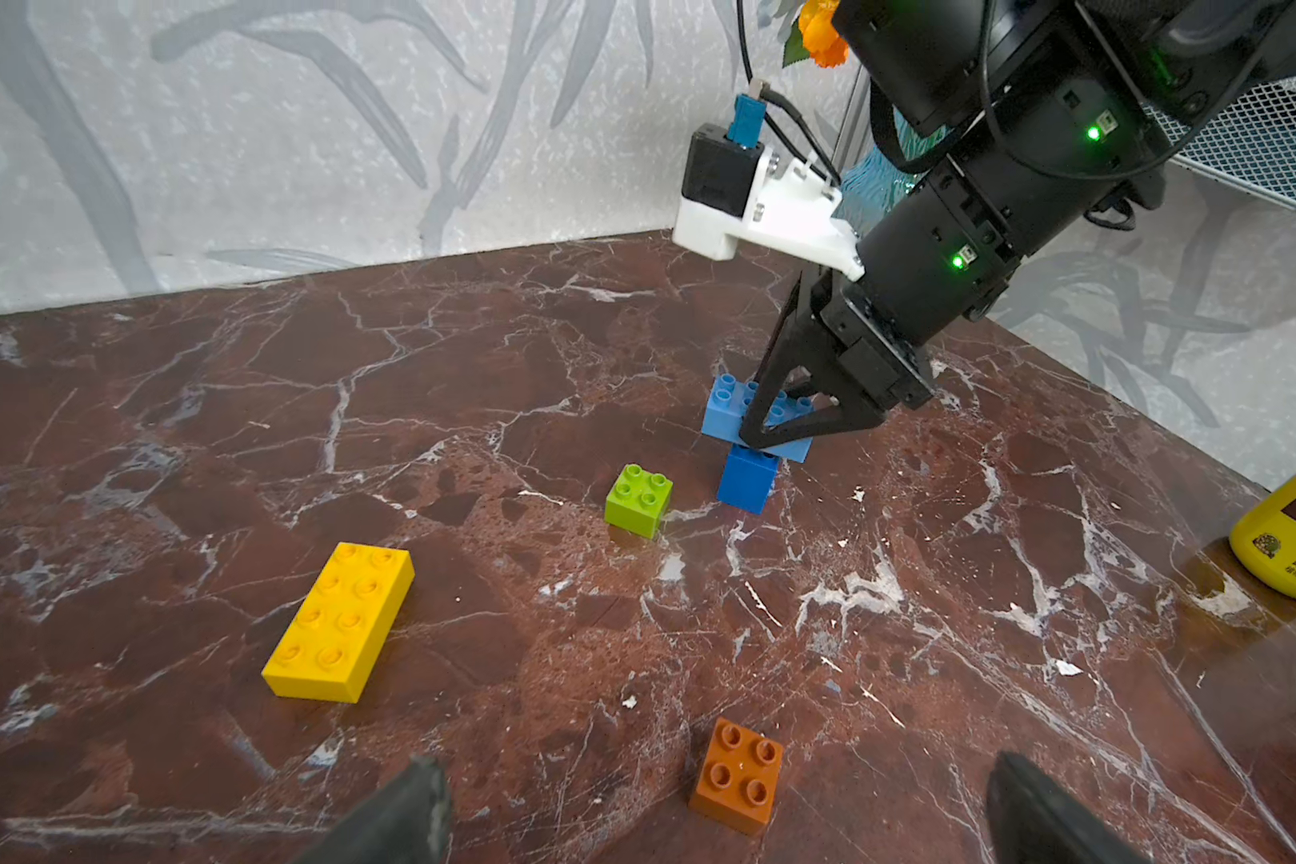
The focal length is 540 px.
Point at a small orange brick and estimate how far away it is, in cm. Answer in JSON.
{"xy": [736, 776], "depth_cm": 22.9}
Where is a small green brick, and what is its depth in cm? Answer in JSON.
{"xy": [638, 499], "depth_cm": 32.1}
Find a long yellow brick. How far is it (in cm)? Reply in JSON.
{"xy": [339, 619], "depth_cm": 23.5}
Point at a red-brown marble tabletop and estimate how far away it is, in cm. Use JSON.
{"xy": [201, 375], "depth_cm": 33.6}
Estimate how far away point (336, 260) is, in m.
0.470
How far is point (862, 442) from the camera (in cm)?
44.1
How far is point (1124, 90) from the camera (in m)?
0.201
